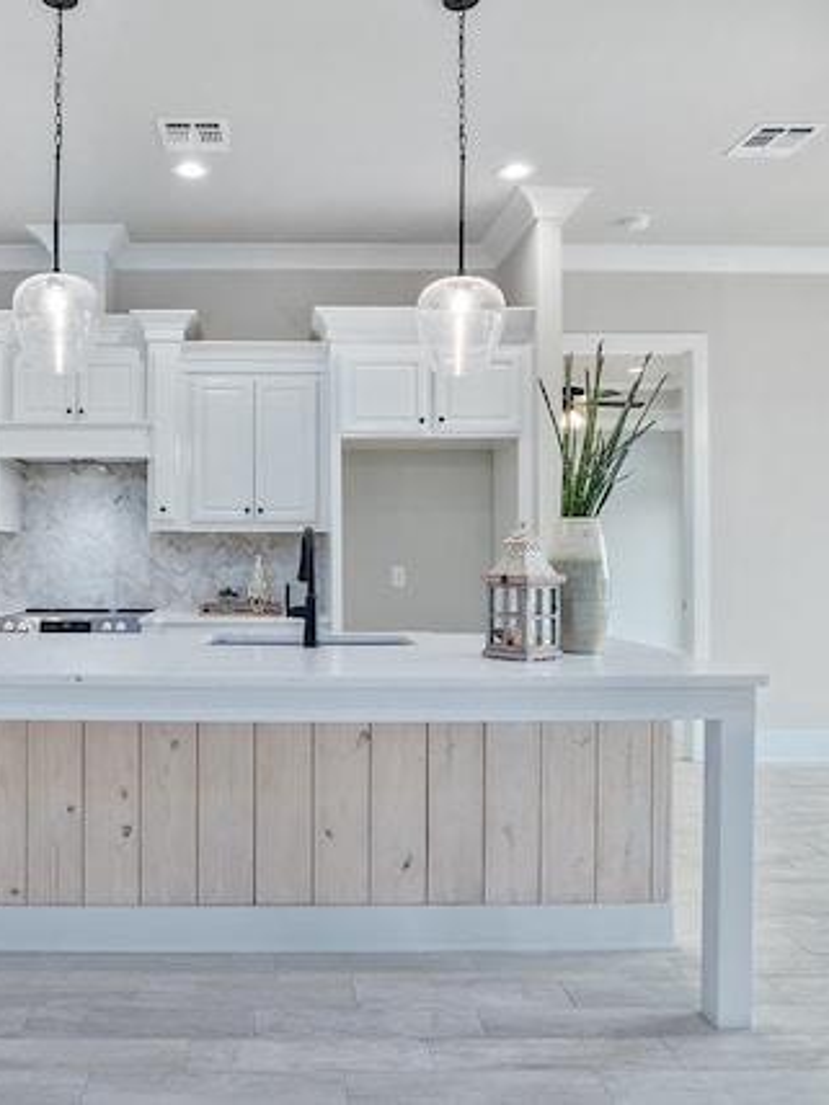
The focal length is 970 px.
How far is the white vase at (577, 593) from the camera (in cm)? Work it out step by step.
Edges: (573, 517), (589, 654)
True size ≈ 37.6 cm
Size in pixels = √((589 − 573)² + (654 − 517)²) = 138 px
Depth = focal length × true size / size in pixels = 970 × 37.6 / 138 = 264.3 cm
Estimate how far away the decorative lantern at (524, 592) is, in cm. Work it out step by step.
Edges: (525, 524), (519, 660)
True size ≈ 34.9 cm
Size in pixels = √((525 − 519)² + (660 − 524)²) = 136 px
Depth = focal length × true size / size in pixels = 970 × 34.9 / 136 = 248.9 cm
